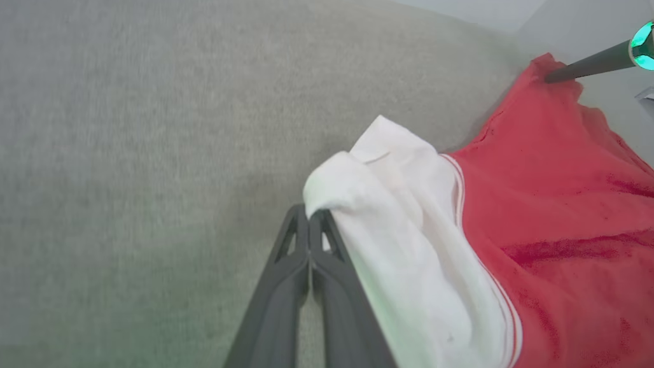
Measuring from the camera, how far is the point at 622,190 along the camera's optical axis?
281 mm

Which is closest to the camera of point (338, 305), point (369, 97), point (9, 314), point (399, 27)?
point (338, 305)

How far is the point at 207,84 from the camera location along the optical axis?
18.2 centimetres

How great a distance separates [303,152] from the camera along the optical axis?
18.0 centimetres

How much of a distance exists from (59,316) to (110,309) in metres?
0.02

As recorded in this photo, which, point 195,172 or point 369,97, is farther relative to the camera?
point 369,97

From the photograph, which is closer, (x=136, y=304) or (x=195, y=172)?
(x=136, y=304)

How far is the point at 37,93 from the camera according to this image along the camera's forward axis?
0.15m

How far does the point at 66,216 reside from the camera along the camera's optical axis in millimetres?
128

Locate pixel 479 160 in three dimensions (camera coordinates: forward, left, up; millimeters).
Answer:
(226, -109, 17)

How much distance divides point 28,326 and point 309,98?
173 mm

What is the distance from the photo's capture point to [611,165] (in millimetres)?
281

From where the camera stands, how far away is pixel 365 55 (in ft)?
0.80

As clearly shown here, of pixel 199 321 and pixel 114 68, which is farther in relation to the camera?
pixel 114 68

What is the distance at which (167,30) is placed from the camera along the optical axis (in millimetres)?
195

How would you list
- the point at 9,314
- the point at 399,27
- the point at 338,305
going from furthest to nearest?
the point at 399,27
the point at 9,314
the point at 338,305

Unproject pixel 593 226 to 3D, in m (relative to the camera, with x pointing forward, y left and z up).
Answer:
(0.233, -0.196, -0.031)

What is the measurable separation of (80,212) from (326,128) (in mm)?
133

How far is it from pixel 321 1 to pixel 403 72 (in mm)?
102

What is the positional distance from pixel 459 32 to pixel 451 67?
2.97 inches

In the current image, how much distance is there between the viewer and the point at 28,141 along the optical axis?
0.445 feet

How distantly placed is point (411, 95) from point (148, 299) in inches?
8.23

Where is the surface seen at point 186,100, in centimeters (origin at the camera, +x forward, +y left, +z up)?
(17.2, 8.0, 4.8)
